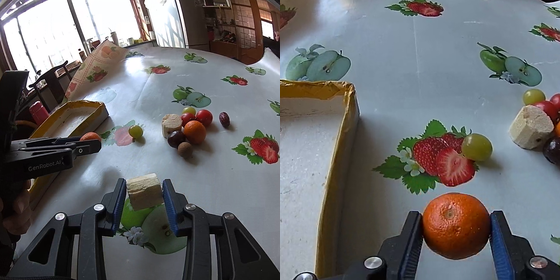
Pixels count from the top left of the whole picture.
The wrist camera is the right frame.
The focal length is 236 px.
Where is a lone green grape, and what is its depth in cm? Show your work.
Location: (477, 146)
Endpoints: (462, 142), (491, 153)
Span in pixels = √((491 - 462)² + (153 - 142)²) = 31 px
Physical span ≈ 2.7 cm
Depth = focal length · physical span / span in pixels = 236 · 2.7 / 31 = 20.6 cm
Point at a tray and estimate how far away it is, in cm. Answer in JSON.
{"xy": [340, 150], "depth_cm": 15.2}
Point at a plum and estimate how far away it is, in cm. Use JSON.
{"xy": [557, 150], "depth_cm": 20.0}
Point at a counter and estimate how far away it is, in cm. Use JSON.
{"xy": [428, 66], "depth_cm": 26.2}
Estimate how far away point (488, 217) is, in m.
0.11
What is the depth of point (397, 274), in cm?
7.2
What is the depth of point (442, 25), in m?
0.31
